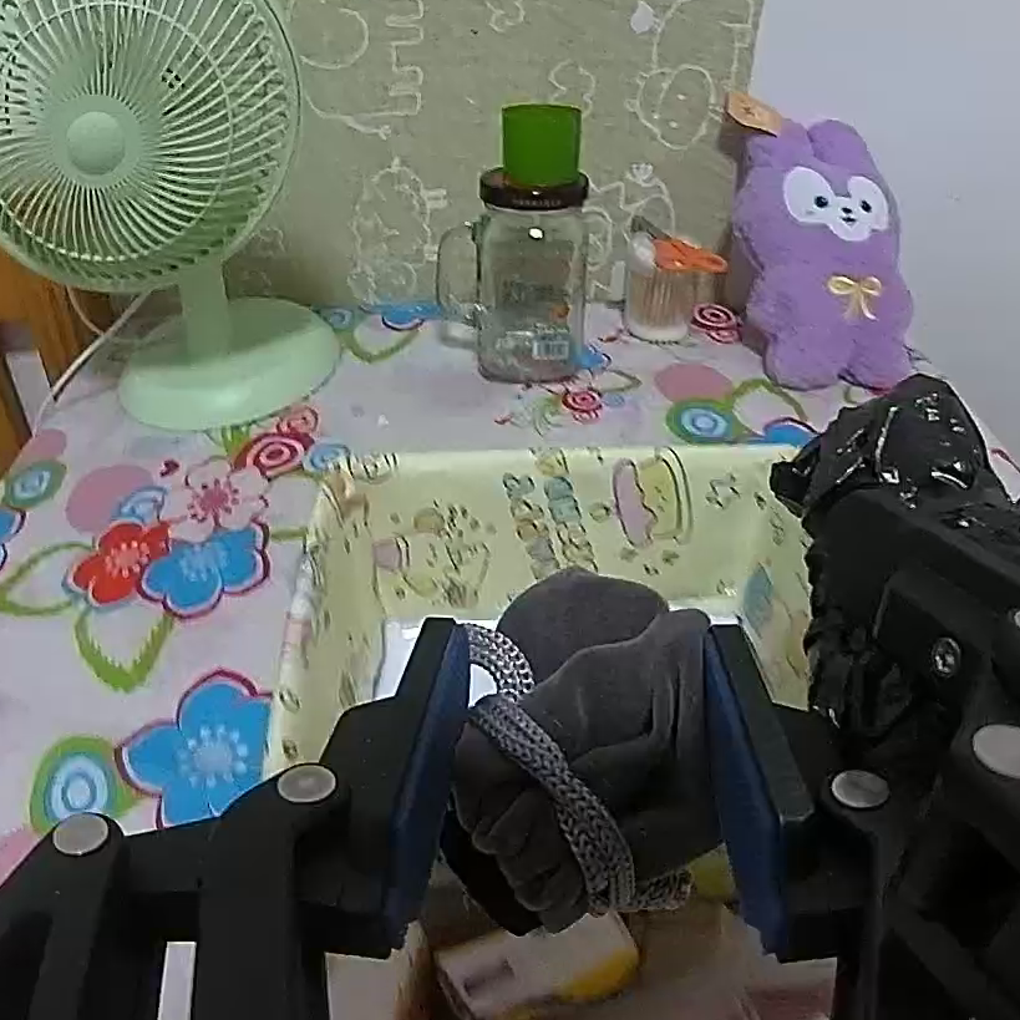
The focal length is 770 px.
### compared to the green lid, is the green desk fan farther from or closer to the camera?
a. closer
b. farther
a. closer

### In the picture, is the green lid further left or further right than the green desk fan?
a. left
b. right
b. right

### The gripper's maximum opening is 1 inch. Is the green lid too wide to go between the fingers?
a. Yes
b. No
a. Yes

